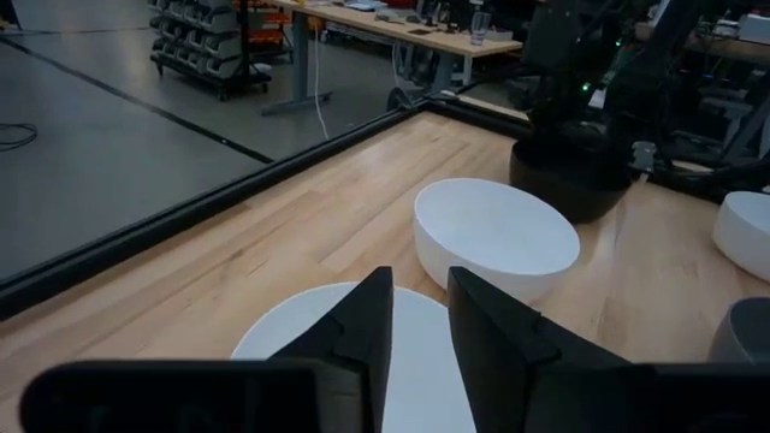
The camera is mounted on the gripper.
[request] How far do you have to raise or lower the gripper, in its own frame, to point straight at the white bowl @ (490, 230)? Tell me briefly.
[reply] Move 3.9 inches down.
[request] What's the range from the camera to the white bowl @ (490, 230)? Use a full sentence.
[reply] From the viewpoint of this photo, the white bowl @ (490, 230) is 16.7 inches away.
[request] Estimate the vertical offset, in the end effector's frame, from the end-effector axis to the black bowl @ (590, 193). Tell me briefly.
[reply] Go 2.9 inches down.
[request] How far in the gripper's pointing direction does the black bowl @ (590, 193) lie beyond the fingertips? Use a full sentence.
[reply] In the gripper's forward direction, the gap from the tips to the black bowl @ (590, 193) measures 14.1 inches.
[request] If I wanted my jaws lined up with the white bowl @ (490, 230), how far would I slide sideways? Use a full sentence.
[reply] Seen from the wrist camera, the white bowl @ (490, 230) is offset from the fingertips by 3.9 inches to the right.
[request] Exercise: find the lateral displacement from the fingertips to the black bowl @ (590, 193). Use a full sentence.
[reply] The side offset from the fingertips to the black bowl @ (590, 193) works out to 9.2 inches to the right.
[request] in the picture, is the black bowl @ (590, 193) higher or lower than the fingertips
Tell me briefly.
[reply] The black bowl @ (590, 193) is higher in the picture.
